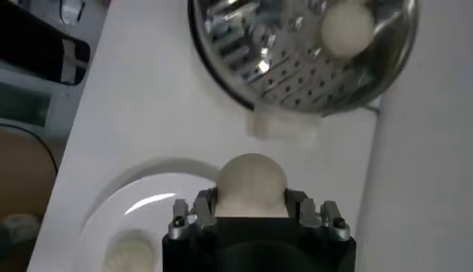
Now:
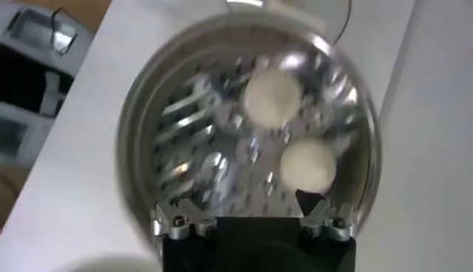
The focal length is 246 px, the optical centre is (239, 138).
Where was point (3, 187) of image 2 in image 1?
[32, 166]
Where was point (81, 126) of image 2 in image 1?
[123, 43]
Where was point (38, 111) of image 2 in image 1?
[59, 80]
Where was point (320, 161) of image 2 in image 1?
[360, 17]
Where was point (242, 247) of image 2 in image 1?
on the gripper
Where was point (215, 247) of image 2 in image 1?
on the gripper
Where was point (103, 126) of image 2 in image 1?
[144, 42]
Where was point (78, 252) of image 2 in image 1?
[137, 159]
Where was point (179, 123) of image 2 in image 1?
out of view
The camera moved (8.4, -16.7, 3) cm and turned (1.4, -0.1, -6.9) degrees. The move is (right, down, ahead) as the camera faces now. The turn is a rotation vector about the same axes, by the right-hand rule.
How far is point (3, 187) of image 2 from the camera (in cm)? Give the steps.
In image 1: (32, 166)
Lens distortion: small
Without the rotation = (32, 166) rotated by (-1.4, 0.1, 6.9) degrees = (30, 147)
Disparity in y = 147 - 187 = -40 px
Pixels from centre = 147 - 138 = 9 px
Depth = (focal length × move down - pixels from centre × move ahead) / disparity = (246 × (-16.7) - 9 × 3) / (-40) = (-4108.2 - 27) / (-40) = -4135.2 / (-40) = 103.4 cm
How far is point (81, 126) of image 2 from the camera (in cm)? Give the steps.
In image 1: (123, 43)
Lens distortion: small
Without the rotation = (123, 43) rotated by (-1.4, 0.1, 6.9) degrees = (136, 37)
Disparity in y = 37 - 126 = -89 px
Pixels from centre = 37 - 138 = -101 px
Depth = (focal length × move down - pixels from centre × move ahead) / disparity = (246 × (-16.7) - (-101) × 3) / (-89) = (-4108.2 - (-303)) / (-89) = -3805.2 / (-89) = 42.8 cm
